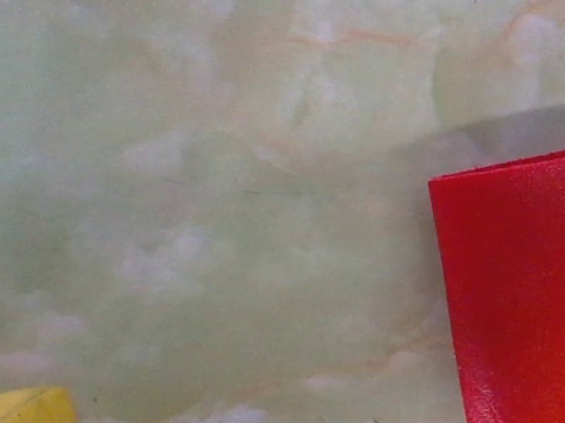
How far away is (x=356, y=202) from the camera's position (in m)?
0.099

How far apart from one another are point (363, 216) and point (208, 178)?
0.028m

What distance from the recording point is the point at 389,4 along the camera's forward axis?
0.321 ft

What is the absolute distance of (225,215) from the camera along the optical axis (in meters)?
0.098

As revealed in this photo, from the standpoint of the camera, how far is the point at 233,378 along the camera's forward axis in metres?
0.099

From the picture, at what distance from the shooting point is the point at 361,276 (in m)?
0.099

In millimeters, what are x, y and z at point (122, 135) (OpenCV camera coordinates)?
(-27, -13, 98)

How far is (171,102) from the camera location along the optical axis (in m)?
0.098

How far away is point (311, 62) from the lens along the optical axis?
0.321 feet

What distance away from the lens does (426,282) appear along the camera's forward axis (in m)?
0.099

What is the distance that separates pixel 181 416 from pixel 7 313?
35 mm

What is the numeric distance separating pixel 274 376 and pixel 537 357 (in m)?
0.046

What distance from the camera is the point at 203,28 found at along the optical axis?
0.097 meters

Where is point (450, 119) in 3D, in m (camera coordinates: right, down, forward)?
(0.031, -0.017, 0.099)

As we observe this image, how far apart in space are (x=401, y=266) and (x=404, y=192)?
0.014 metres

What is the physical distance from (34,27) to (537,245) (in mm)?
92

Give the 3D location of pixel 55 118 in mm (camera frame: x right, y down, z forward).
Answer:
(-38, -16, 98)
